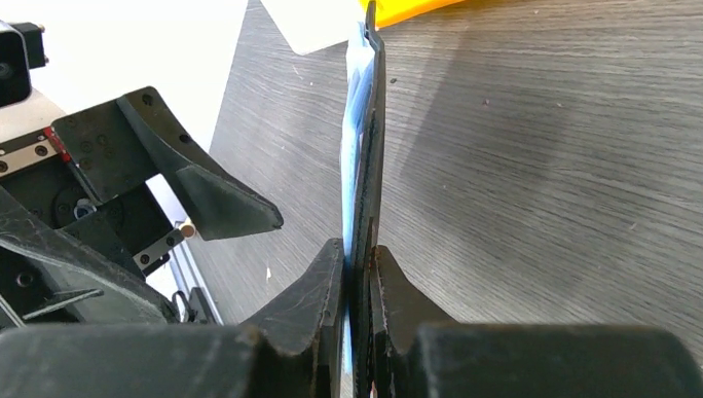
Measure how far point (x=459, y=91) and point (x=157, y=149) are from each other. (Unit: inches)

7.1 inches.

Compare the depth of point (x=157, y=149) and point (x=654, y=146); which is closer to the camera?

Point (x=654, y=146).

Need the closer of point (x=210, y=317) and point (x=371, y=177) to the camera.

Point (x=371, y=177).

